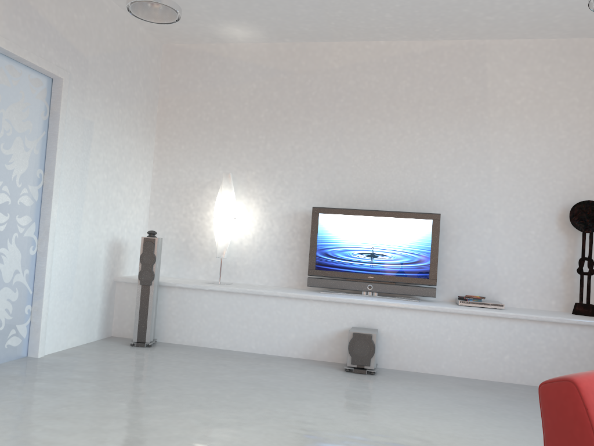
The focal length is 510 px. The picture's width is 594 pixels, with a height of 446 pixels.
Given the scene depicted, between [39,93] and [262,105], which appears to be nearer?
[39,93]

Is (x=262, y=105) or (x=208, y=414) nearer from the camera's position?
(x=208, y=414)

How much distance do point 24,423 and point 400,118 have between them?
4.52 metres

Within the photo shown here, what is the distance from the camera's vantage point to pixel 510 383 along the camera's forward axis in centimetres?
476

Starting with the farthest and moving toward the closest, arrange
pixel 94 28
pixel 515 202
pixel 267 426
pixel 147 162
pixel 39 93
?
pixel 147 162 → pixel 515 202 → pixel 94 28 → pixel 39 93 → pixel 267 426

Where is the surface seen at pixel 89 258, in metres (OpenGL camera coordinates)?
(-2.08, -0.36, -5.16)

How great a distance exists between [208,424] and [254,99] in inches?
157

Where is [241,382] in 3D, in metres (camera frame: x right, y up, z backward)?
(-0.45, -1.29, -4.15)

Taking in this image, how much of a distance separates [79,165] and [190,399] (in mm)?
2572

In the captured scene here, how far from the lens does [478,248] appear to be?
5.47m

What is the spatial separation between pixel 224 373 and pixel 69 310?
66.0 inches

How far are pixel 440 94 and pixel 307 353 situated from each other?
3124mm

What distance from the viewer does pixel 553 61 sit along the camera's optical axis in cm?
543

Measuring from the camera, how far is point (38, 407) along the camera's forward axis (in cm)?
325

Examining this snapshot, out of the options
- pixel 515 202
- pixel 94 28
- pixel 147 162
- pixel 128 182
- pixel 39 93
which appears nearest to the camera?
pixel 39 93

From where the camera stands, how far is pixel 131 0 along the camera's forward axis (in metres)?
3.50

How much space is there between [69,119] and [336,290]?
127 inches

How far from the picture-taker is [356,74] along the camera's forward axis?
5.86m

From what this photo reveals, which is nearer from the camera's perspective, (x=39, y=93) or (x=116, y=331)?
(x=39, y=93)

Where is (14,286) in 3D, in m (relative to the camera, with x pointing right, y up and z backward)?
(-2.37, -0.53, -4.31)

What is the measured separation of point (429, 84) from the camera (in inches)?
224

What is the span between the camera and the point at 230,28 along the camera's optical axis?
5766 mm

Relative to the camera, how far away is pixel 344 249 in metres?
5.53
